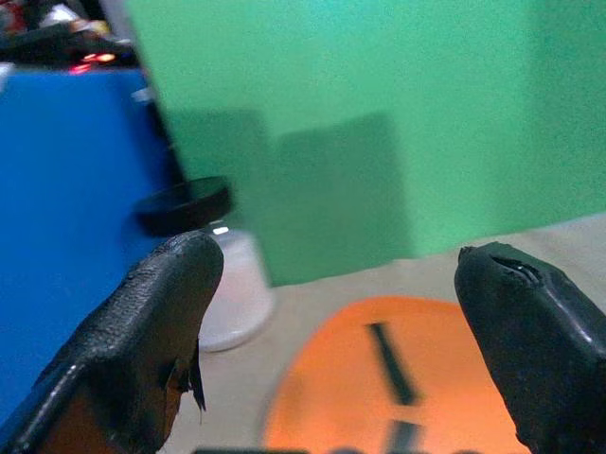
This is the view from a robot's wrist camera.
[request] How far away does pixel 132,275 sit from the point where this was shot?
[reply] 0.074 metres.
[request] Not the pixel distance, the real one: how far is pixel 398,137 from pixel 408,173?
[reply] 0.043 metres.
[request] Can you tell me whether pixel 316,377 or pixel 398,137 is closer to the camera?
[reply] Pixel 316,377.
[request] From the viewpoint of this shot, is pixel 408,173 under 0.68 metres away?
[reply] Yes.
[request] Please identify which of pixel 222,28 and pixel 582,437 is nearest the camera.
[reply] Pixel 582,437.
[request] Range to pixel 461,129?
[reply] 0.419 metres.
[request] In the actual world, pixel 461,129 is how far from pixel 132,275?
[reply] 0.417 metres.
